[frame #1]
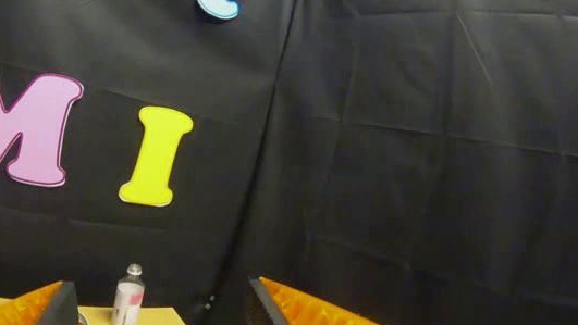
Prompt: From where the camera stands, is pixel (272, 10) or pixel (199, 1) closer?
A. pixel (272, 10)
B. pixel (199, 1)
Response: B

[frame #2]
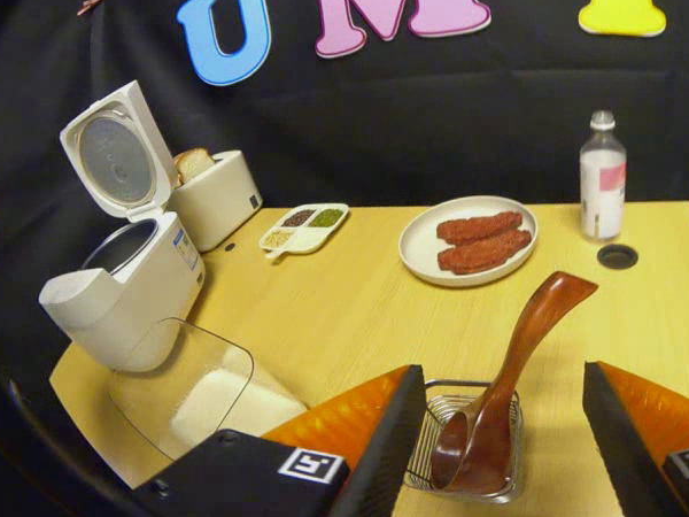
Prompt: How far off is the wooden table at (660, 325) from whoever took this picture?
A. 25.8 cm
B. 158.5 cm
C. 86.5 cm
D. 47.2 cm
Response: A

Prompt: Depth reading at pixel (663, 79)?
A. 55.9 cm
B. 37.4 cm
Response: B

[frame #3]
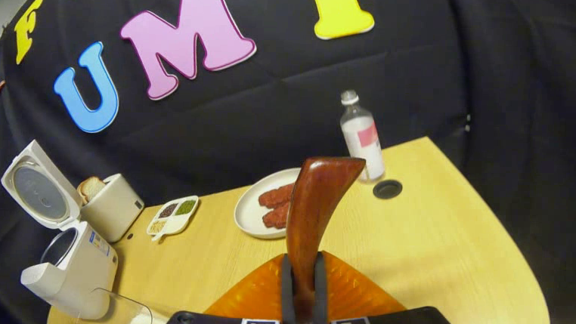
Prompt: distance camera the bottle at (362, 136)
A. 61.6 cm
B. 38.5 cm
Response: B

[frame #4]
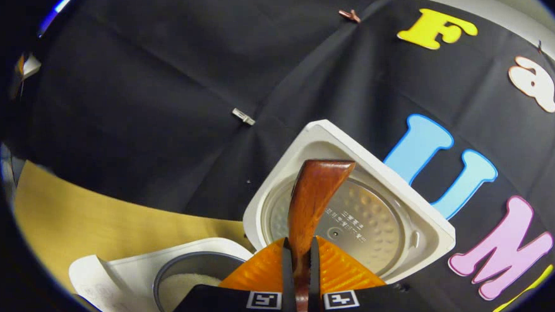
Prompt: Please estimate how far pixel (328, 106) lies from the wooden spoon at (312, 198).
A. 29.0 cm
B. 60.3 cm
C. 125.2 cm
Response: B

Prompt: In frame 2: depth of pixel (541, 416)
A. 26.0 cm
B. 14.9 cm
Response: A

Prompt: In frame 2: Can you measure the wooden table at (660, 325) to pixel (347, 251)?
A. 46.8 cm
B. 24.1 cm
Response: A

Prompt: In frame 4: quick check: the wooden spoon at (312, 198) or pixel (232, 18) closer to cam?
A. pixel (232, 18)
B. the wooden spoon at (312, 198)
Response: B

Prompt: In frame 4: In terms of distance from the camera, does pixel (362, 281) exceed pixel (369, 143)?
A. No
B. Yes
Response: A

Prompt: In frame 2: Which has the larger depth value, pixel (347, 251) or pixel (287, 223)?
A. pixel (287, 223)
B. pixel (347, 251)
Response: A

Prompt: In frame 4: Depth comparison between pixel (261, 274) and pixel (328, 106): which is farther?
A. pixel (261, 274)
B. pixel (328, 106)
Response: B

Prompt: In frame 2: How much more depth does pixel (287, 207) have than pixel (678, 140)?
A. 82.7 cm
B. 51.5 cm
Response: B

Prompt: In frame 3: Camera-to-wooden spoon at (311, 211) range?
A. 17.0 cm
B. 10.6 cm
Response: B

